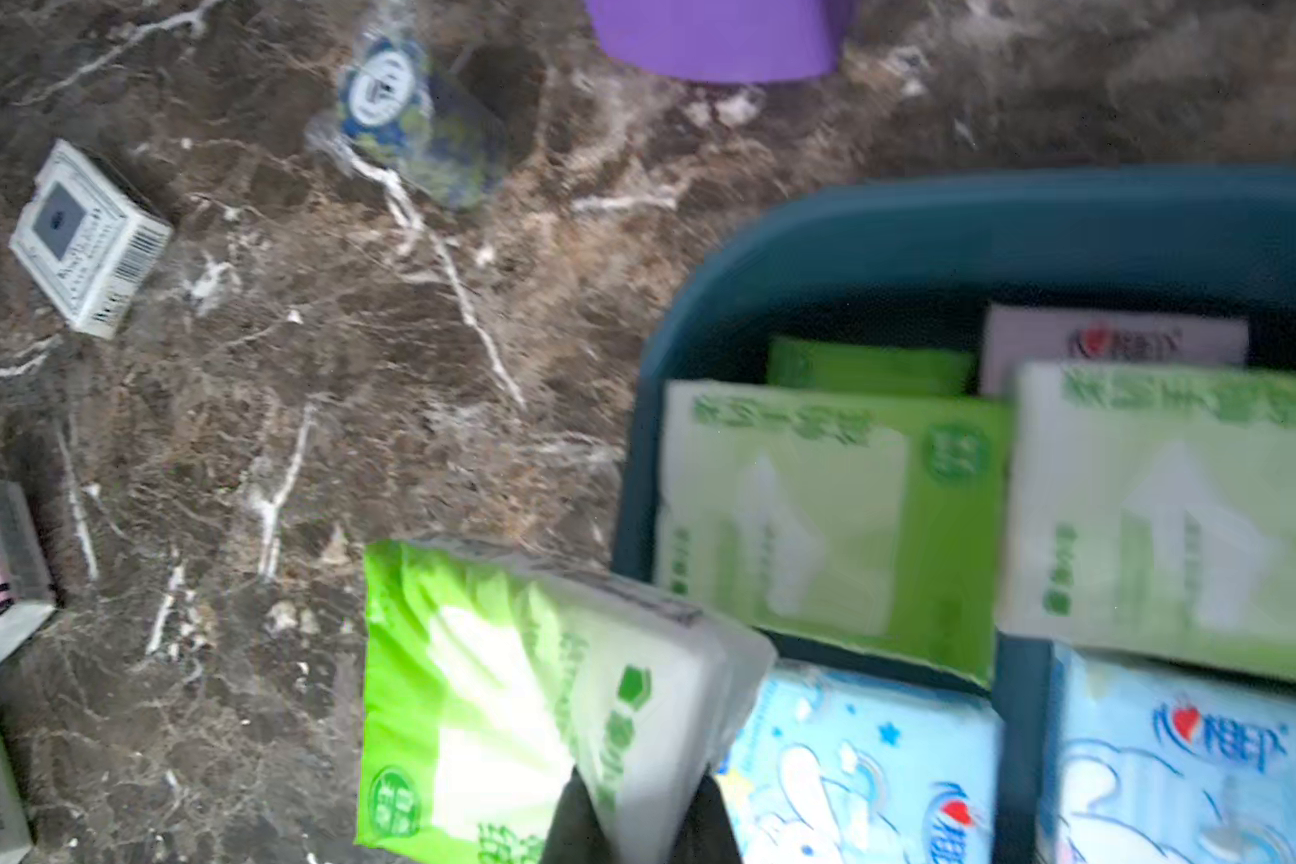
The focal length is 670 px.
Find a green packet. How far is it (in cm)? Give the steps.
Location: (1270, 523)
Edges: (1256, 674), (1282, 373)
Size in pixels = sqrt((1282 - 1256)^2 + (674 - 373)^2) = 302 px
True size: about 5.0 cm
Depth = focal length * true size / size in pixels = 670 * 5.0 / 302 = 11.1 cm
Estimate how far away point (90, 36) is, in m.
0.411
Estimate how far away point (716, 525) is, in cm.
15.2
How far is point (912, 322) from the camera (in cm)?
18.5
